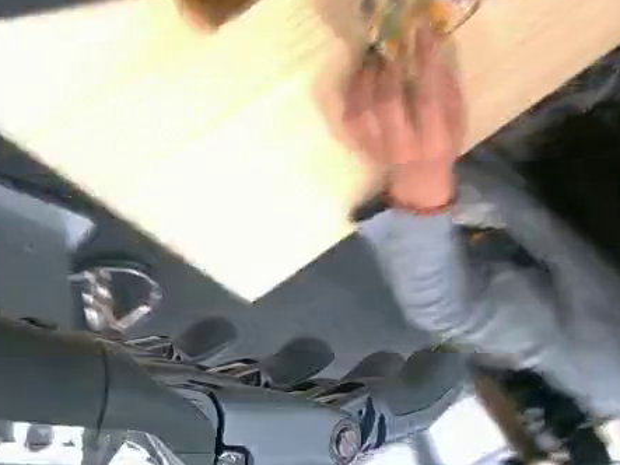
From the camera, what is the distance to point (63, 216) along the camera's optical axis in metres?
1.309

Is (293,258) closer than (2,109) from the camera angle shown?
No

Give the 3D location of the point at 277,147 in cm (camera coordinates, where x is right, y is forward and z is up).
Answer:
(-2.6, 47.0, 6.6)

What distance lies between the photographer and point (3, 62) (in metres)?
0.327

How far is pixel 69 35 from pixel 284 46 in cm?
13.9

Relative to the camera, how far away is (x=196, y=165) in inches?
17.57

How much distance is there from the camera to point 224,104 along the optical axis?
16.38 inches

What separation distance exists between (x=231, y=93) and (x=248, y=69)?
0.020m

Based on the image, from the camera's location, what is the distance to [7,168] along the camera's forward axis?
3.986ft

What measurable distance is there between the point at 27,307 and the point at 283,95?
0.909 m

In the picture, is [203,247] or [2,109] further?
[203,247]

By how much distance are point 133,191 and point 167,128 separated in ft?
0.194

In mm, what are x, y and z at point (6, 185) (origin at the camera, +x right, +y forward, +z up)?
(-630, 1224, 97)

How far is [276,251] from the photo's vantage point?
0.567 meters

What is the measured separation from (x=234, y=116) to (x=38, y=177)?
98.7 cm

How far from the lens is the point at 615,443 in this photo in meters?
1.555

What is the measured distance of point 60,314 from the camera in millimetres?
1178

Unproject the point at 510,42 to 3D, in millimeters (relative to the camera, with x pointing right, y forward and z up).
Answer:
(163, 498, 155)

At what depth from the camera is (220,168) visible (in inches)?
18.04

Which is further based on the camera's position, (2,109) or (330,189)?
(330,189)

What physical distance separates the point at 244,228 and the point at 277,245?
0.163 ft
